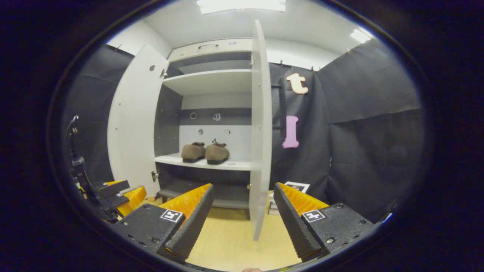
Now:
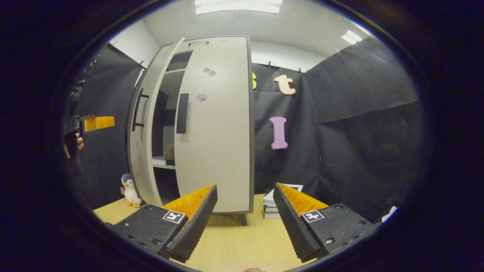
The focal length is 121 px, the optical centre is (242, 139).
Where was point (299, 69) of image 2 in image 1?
[312, 68]
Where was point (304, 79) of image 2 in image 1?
[317, 77]
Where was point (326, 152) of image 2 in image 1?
[337, 152]
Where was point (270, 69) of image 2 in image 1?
[282, 68]
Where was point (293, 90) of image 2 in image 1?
[305, 89]
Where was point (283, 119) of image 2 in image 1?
[295, 118]
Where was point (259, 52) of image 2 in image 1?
[271, 50]
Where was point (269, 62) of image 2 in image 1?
[281, 61]
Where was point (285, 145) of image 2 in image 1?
[296, 144]
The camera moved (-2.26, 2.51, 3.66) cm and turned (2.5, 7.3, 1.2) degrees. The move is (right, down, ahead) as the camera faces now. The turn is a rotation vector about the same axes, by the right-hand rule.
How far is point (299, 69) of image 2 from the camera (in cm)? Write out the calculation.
Match in image 1: (312, 68)
Lens distortion: too large to triangulate
Estimated depth ≈ 109.6 cm
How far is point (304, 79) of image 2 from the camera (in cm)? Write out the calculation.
Match in image 1: (317, 77)
Lens distortion: too large to triangulate
Estimated depth ≈ 105.7 cm
